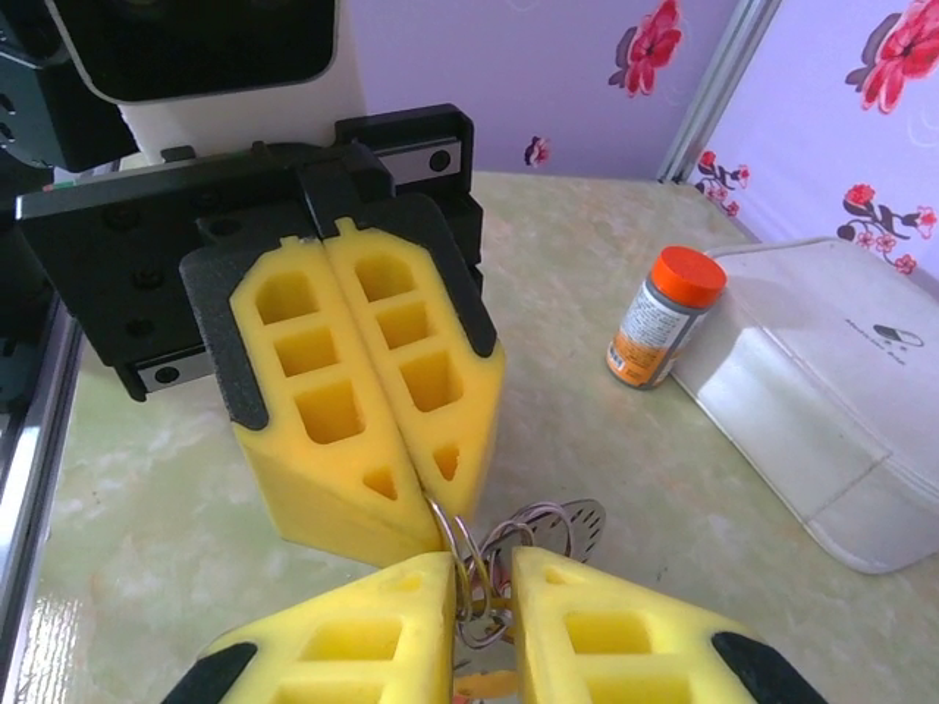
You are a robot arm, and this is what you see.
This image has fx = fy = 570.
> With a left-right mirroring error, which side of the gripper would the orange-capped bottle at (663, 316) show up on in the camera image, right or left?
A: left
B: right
A
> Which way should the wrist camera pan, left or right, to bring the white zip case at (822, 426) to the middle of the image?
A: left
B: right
B
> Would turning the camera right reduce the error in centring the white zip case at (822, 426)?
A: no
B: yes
B
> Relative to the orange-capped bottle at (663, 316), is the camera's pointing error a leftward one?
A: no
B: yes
B
